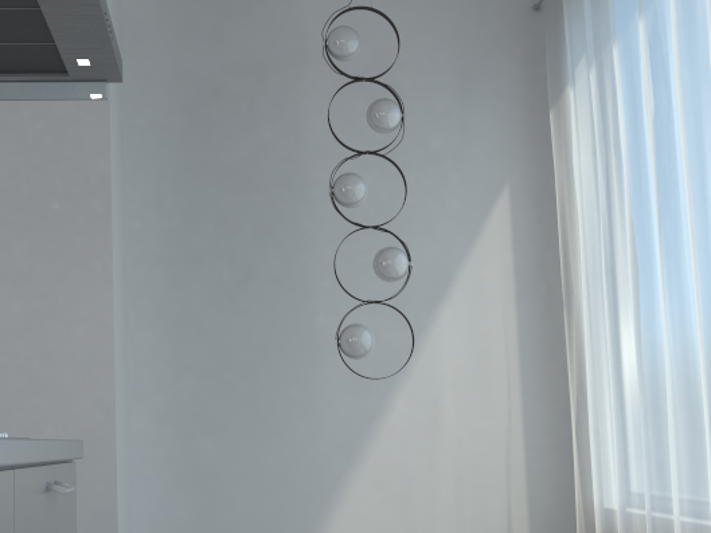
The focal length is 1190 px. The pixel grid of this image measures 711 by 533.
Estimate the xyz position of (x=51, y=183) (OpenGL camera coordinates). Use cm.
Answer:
(-127, 35, -501)

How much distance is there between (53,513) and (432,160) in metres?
3.38

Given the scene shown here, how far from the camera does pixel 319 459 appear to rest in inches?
229

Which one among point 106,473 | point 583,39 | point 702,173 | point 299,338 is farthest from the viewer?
point 299,338

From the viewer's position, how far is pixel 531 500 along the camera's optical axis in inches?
232

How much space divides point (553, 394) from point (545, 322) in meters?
0.36

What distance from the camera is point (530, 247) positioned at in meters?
6.08

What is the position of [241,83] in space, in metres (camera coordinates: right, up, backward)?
(-0.58, 0.92, -6.04)

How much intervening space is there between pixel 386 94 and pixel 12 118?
1947mm

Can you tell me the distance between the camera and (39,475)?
9.71 feet

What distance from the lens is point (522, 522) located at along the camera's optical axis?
231 inches

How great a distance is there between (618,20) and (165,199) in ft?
7.72

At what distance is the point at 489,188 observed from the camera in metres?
6.10

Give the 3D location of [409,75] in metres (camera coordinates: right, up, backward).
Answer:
(0.28, 0.98, -6.15)

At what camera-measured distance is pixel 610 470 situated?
17.2ft

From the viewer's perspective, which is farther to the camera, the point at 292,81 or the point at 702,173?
the point at 292,81

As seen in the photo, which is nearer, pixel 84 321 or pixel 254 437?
pixel 84 321

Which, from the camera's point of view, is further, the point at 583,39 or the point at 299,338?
the point at 299,338

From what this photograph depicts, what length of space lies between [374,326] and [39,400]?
1.76 meters

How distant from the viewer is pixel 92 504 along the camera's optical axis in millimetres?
4833

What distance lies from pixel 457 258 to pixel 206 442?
1.55m

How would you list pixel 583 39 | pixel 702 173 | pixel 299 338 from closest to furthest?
1. pixel 702 173
2. pixel 583 39
3. pixel 299 338

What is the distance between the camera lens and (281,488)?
5.77 meters
